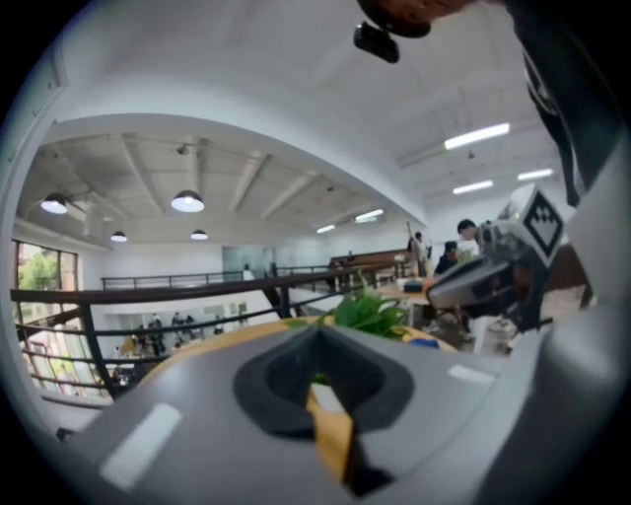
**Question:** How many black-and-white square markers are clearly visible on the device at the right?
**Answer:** There is one marker.

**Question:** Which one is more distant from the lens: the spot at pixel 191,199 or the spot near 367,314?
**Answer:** The spot at pixel 191,199

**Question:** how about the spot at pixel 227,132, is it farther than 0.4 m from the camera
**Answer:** Yes

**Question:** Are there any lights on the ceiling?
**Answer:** Yes, there are.

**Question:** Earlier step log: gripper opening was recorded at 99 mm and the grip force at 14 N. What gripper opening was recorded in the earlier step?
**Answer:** The gripper opening was recorded at 99 mm.

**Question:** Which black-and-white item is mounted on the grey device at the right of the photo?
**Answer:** A square patterned marker.

